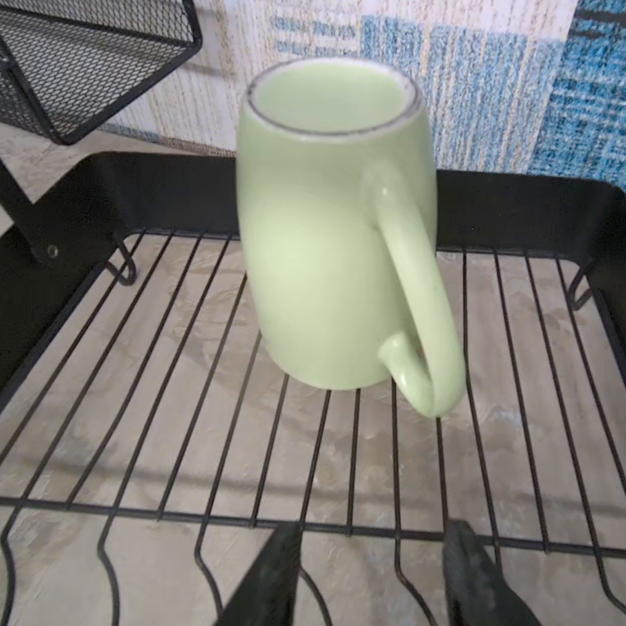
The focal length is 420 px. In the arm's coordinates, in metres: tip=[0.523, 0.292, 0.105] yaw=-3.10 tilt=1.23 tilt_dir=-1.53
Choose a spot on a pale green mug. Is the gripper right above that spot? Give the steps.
Pale green mug: at (330, 238)
Spot straight below the gripper: (370, 623)
Error right in the image: about -0.016 m
Error up in the image: about 0.089 m
Image right, in the arm's axes = (cos(yaw), sin(yaw)) = (cos(-3.10), sin(-3.10)) = (-0.999, -0.042)
Image up, in the arm's axes = (-sin(yaw), cos(yaw)) = (0.042, -0.999)
Move = error right * image right + error up * image up = -0.016 * (-0.999, -0.042) + 0.089 * (0.042, -0.999) = (0.020, -0.088) m
Goal = tip + move = (0.523, 0.292) + (0.020, -0.088) = (0.543, 0.204) m
Distance to move = sqrt(0.020^2 + (-0.088)^2) = 0.090 m
Lined up (within 0.02 m)? 0.090 >= 0.02, so no
